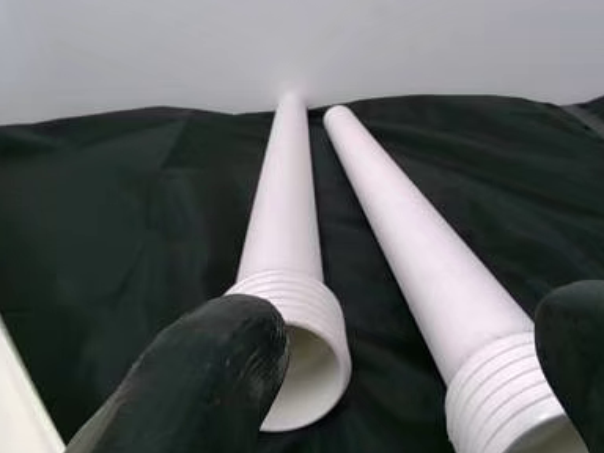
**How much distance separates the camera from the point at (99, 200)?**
15.2in.

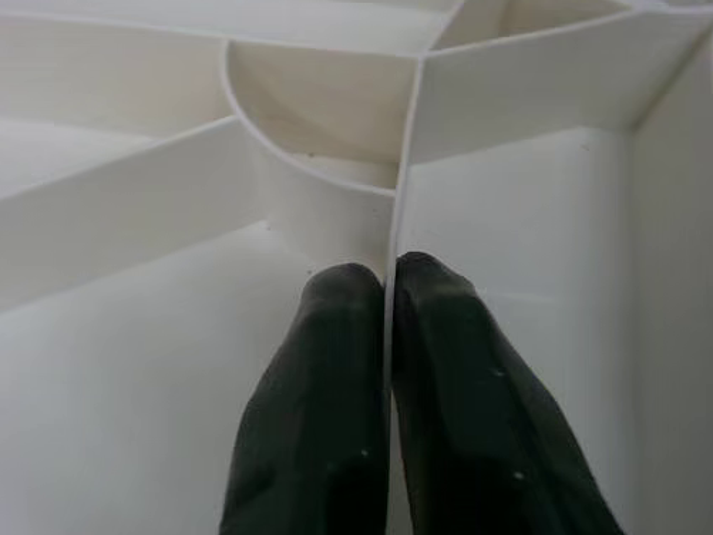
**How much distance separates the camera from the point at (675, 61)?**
4.4in.

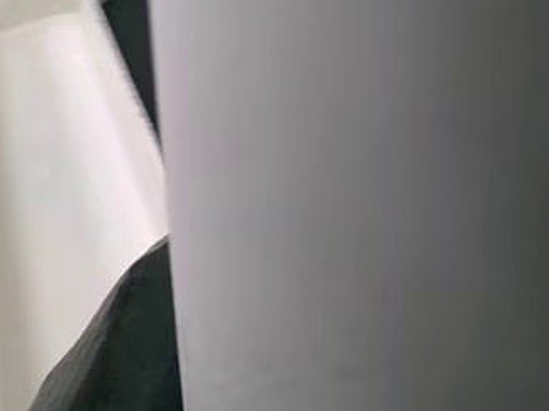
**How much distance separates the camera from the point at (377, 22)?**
1.7in.

